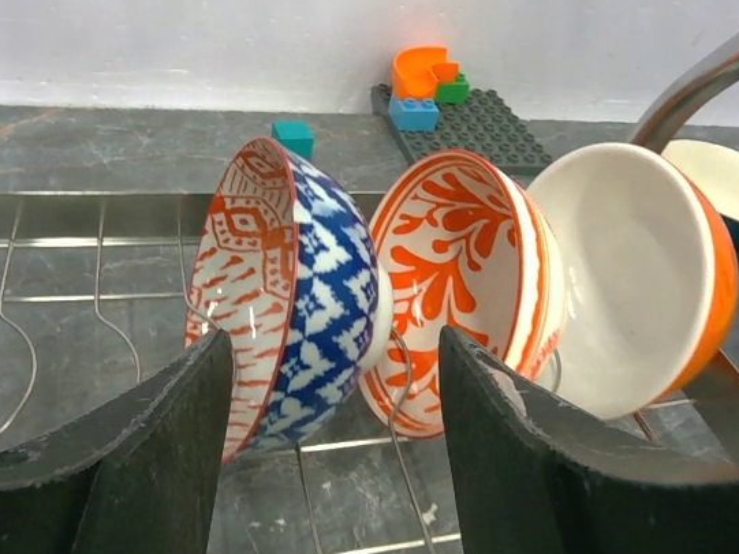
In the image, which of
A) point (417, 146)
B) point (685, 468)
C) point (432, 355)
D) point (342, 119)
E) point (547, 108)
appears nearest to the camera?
point (685, 468)

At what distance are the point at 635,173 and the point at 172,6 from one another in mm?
367

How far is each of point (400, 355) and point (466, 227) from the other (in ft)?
0.218

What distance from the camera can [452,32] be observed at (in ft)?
1.711

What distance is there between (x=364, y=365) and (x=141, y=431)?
0.117m

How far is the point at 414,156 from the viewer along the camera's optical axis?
46.6 centimetres

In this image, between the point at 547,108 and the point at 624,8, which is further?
the point at 547,108

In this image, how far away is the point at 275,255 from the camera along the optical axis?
0.261m

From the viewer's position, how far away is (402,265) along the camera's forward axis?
28.4cm

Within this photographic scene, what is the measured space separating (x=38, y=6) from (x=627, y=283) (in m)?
0.436

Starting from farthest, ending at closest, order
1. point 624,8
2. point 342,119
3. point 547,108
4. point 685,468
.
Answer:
point 547,108, point 624,8, point 342,119, point 685,468

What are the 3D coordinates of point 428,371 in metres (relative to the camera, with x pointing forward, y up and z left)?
(0.271, -0.043, -0.026)

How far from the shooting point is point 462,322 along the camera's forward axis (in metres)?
0.277

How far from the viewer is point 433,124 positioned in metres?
0.490

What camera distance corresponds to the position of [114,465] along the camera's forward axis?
0.228 feet

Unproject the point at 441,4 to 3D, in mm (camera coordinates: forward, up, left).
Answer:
(502, 232, -61)

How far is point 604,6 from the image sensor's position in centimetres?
54.1

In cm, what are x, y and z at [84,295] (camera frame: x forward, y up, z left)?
(31.2, -1.0, 15.5)

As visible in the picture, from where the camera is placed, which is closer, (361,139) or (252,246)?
(252,246)

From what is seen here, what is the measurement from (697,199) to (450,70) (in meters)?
0.340

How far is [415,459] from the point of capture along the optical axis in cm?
28.2

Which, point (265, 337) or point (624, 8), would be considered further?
point (624, 8)

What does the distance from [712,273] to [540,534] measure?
0.546 ft
